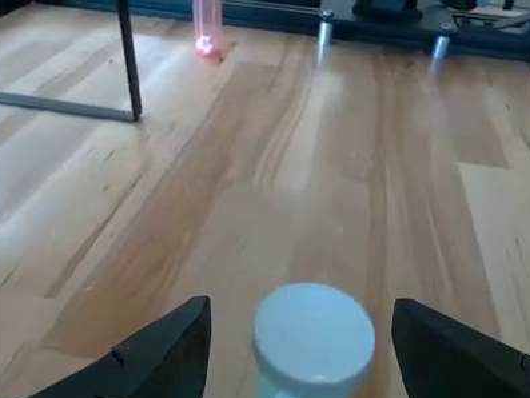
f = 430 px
If the camera wanted to lean toward the black shelf leg at x=130, y=60, which way would it lean, right or left?

left

If pixel rows were numbered from the bottom of the photo upward, which of the black shelf leg at x=130, y=60 or the pale green medicine bottle at x=311, y=374 would sit on a higher-numbered row?

the black shelf leg

Would a gripper entering from the right border of the photo reach the black shelf leg at x=130, y=60 sooner than one entering from the left border?

no

